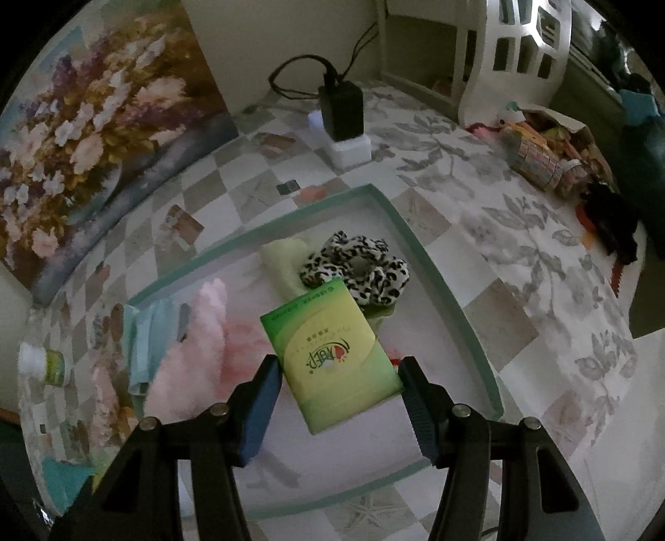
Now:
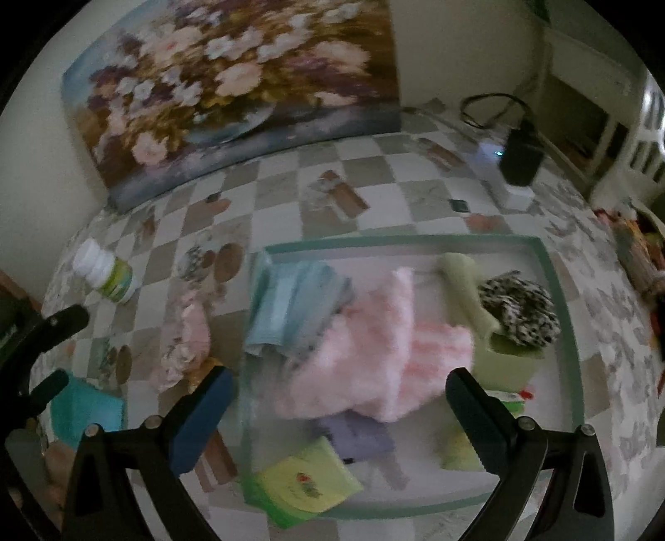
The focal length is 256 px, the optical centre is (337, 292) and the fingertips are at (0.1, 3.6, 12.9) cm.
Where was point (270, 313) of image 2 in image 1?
[136, 357]
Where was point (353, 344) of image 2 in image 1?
[184, 365]
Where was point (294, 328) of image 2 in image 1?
[155, 363]
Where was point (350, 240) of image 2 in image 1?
[186, 268]
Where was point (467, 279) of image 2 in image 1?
[282, 264]
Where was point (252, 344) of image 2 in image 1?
[131, 387]
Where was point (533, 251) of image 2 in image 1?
[373, 199]
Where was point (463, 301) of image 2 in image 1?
[281, 287]
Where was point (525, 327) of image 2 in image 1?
[356, 290]
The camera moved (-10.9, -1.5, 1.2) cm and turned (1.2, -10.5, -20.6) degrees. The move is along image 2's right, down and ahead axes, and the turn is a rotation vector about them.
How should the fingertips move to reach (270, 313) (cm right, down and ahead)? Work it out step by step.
Match in image 1: (136, 357)
Lens distortion: too large to triangulate
Depth by eye ≈ 20.1 cm
Right of the camera = (x - centre x) × depth / focal length = (270 - 337) × 20.1 / 256 = -5.3 cm
Down from the camera = (y - centre y) × depth / focal length = (313 - 292) × 20.1 / 256 = 1.6 cm
From the fingertips = (right, down, depth) - fingertips = (-5.3, 1.6, 20.1) - (0.1, 3.6, 12.9) = (-5.4, -2.0, 7.2) cm
Is that point where the fingertips would close? no
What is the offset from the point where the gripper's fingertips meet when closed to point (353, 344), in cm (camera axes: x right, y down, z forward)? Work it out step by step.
Match in image 1: (184, 365)
Lens distortion: too large to triangulate
Depth by eye ≈ 16.4 cm
Right of the camera = (x - centre x) × depth / focal length = (353 - 337) × 16.4 / 256 = 1.0 cm
Down from the camera = (y - centre y) × depth / focal length = (344 - 292) × 16.4 / 256 = 3.3 cm
From the fingertips = (right, down, depth) - fingertips = (1.0, 3.3, 16.4) - (0.1, 3.6, 12.9) = (0.9, -0.3, 3.5) cm
Is that point where the fingertips would close? no
